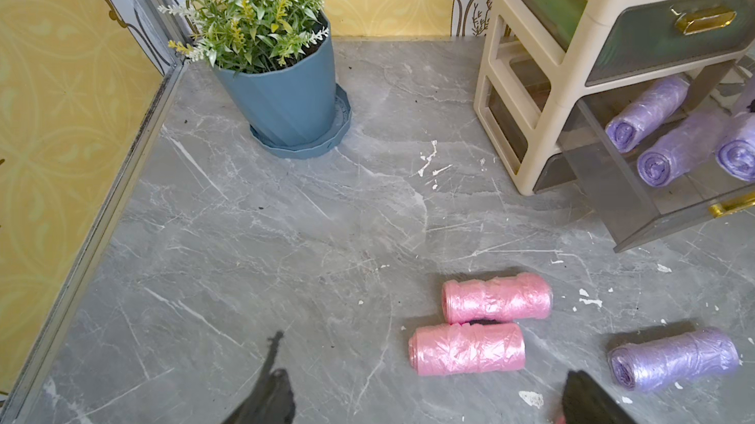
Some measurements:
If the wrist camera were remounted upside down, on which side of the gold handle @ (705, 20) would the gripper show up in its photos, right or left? right
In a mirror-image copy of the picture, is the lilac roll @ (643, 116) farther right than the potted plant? no
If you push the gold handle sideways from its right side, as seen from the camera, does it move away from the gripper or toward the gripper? toward the gripper
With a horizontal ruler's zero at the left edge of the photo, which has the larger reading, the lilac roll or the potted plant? the lilac roll
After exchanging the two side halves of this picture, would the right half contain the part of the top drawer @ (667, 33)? no
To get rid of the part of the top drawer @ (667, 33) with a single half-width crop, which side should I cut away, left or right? right
